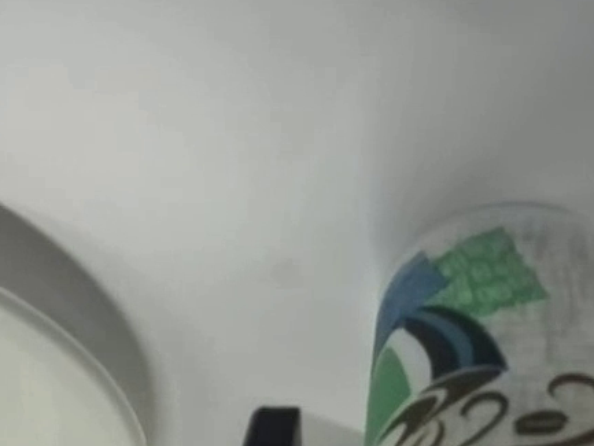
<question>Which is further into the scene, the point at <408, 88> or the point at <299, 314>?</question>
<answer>the point at <299, 314></answer>
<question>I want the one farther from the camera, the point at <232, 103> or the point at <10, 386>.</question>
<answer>the point at <10, 386></answer>
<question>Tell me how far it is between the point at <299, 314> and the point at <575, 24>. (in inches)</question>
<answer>3.8 in</answer>
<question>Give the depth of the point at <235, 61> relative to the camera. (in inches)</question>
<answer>8.1 in</answer>
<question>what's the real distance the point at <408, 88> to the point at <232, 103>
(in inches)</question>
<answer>1.4 in</answer>
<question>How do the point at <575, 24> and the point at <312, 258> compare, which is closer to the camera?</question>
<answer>the point at <575, 24></answer>
